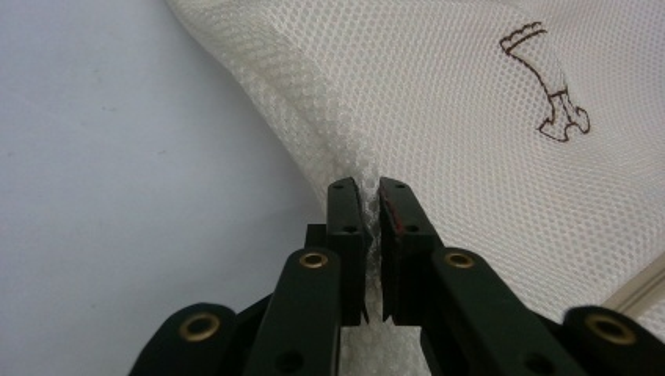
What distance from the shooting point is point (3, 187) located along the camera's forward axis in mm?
122

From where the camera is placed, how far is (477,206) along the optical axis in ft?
0.519

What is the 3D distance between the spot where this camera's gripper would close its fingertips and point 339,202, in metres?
0.024

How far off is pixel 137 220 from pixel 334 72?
4.17 inches

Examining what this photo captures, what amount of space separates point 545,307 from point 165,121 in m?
0.173

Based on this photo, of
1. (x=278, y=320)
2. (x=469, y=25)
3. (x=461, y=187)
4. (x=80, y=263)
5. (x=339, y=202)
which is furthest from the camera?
(x=469, y=25)

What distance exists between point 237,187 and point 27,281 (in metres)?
0.073

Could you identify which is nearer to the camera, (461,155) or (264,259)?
(264,259)

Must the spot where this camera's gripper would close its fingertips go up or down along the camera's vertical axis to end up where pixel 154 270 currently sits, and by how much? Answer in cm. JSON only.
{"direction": "down", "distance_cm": 2.1}

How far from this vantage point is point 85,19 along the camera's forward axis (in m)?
0.172

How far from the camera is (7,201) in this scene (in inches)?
4.70

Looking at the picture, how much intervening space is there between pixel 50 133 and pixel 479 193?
18.7 cm

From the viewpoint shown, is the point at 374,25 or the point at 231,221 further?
the point at 374,25

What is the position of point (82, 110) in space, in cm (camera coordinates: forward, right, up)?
(14.4, -10.7, 3.3)

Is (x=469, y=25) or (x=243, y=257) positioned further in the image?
(x=469, y=25)

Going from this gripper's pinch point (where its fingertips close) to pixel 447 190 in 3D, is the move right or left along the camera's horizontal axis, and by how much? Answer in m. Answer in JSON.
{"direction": "right", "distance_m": 0.043}

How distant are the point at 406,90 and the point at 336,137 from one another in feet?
0.252

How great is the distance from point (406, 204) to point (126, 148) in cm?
11.7

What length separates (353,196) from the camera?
3.71 inches

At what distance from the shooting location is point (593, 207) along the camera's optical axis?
173mm

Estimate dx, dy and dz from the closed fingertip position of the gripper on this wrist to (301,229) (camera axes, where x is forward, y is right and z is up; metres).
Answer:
(0.023, -0.022, -0.009)

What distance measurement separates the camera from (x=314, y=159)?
0.395 ft

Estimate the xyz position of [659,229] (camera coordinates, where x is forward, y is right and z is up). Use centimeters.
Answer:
(17.2, 16.6, -2.1)

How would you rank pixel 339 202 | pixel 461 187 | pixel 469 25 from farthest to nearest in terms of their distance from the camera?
1. pixel 469 25
2. pixel 461 187
3. pixel 339 202

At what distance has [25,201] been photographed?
0.121 metres

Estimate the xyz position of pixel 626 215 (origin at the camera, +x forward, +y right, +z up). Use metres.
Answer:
(0.173, 0.150, -0.014)

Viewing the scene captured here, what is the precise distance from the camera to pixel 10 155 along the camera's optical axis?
0.128m
